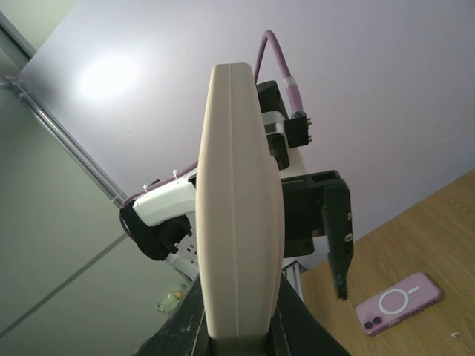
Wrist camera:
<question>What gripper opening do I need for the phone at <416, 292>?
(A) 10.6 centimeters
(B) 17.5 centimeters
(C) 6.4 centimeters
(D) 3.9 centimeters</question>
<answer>C</answer>
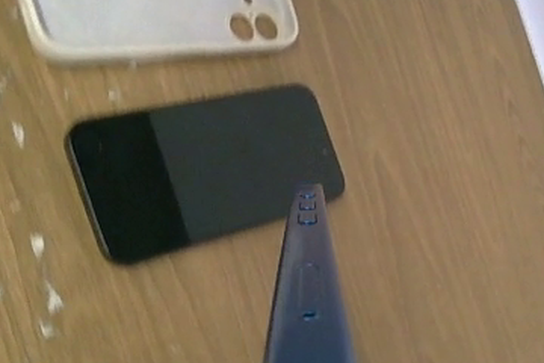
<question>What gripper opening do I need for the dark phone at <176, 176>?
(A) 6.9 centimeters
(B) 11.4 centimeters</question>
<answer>A</answer>
